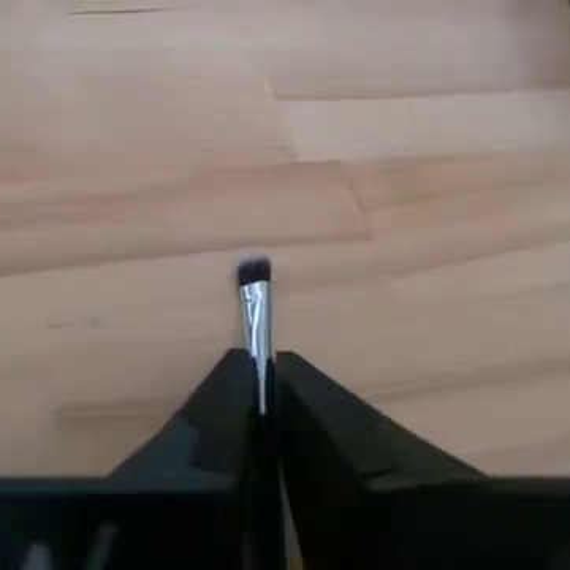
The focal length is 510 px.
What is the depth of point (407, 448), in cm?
6.4
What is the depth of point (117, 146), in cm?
11.7
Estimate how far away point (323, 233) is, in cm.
11.7
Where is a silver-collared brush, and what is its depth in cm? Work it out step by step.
Location: (254, 266)
Opposite edges: (253, 257), (258, 409)
Size in the image = √((258 − 253)² + (409 − 257)²) = 152 px
True size ≈ 3.2 cm
Depth = focal length × true size ÷ size in the image = 510 × 3.2 ÷ 152 = 10.7 cm
